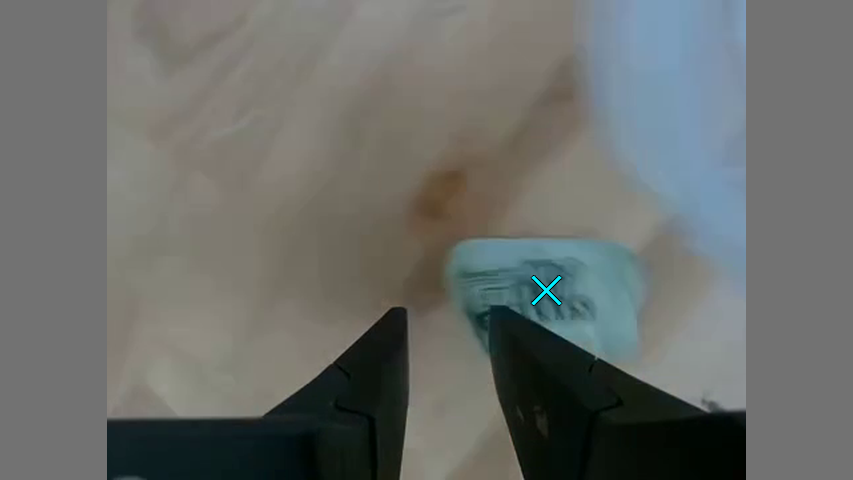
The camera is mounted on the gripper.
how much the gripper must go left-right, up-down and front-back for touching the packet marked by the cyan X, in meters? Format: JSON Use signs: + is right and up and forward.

{"right_m": 0.025, "up_m": 0.009, "forward_m": 0.000}

